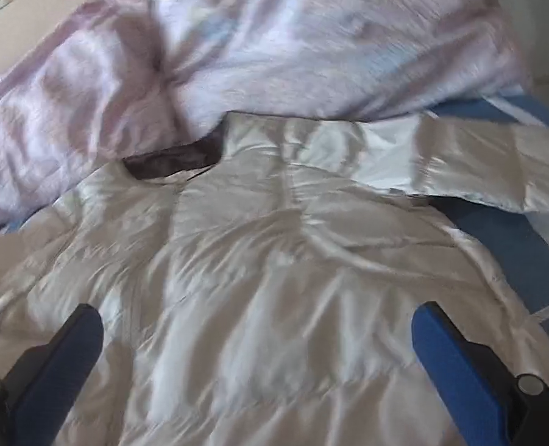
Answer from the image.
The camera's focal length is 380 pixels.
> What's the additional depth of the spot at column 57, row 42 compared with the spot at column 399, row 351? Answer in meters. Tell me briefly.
0.343 m farther.
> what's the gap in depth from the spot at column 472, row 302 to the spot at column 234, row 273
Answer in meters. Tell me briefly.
Just about 0.075 m.
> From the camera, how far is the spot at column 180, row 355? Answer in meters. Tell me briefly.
I'd say 0.237 m.
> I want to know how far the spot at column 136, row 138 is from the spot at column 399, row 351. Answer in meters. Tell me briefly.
About 0.488 m apart.
